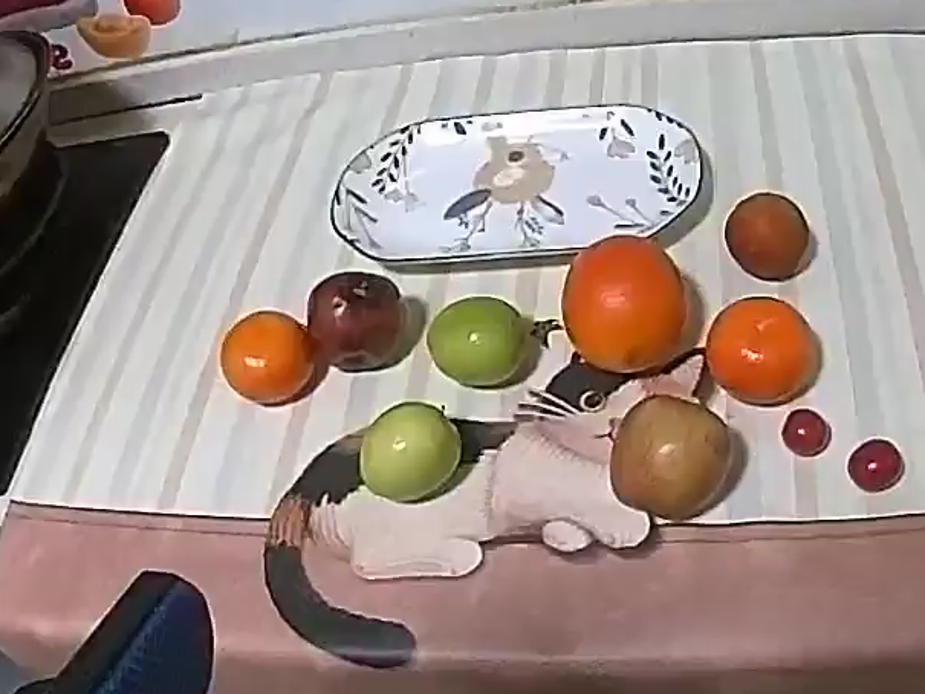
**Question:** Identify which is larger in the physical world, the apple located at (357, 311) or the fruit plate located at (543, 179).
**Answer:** fruit plate

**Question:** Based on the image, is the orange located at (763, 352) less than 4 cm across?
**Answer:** nope

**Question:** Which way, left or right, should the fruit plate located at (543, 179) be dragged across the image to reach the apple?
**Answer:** left

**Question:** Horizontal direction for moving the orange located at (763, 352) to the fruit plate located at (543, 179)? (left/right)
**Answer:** left

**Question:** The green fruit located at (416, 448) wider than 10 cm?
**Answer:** nope

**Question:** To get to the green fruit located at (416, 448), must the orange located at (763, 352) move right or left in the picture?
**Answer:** left

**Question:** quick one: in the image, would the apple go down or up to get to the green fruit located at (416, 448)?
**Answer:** down

